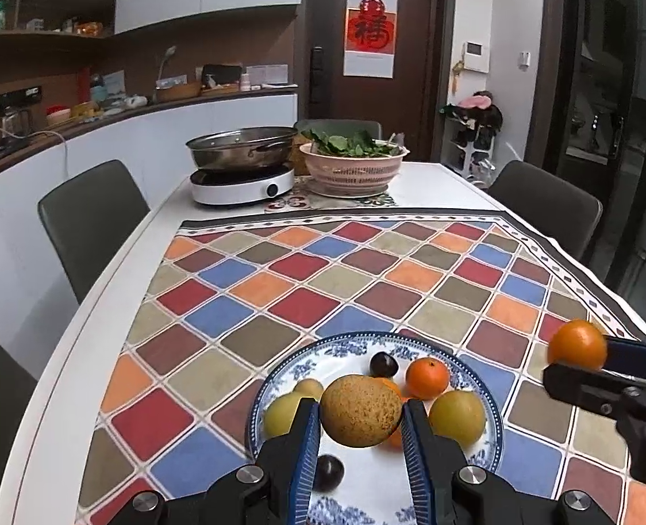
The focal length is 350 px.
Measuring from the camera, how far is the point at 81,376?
0.328 meters

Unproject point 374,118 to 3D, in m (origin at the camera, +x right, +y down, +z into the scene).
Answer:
(0.327, -1.004, 2.281)

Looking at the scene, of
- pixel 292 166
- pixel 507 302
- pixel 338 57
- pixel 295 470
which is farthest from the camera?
pixel 338 57

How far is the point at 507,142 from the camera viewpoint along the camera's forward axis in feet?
6.158

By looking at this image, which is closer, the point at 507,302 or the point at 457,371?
the point at 457,371

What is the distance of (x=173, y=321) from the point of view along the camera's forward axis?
16.37 inches

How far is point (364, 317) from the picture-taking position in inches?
16.35

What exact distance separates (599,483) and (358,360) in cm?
27.1

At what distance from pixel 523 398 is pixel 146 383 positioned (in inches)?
15.47

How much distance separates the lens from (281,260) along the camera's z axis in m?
0.545

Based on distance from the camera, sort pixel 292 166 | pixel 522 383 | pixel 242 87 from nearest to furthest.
pixel 522 383, pixel 292 166, pixel 242 87

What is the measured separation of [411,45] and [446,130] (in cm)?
66.8

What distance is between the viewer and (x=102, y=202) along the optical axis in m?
0.768

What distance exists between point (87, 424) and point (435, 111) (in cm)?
244.3

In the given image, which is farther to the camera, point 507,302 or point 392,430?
point 507,302

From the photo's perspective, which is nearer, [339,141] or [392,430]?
[392,430]

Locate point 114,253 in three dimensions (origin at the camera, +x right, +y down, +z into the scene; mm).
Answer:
(-512, -40, 763)

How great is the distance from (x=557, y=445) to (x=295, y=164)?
80.4cm

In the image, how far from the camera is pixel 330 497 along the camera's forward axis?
214 mm

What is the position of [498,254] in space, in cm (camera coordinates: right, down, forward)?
(30.7, -2.2, 57.0)

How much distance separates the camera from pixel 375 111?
226.1 centimetres

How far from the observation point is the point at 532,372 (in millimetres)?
323

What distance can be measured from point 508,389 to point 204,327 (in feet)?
1.148
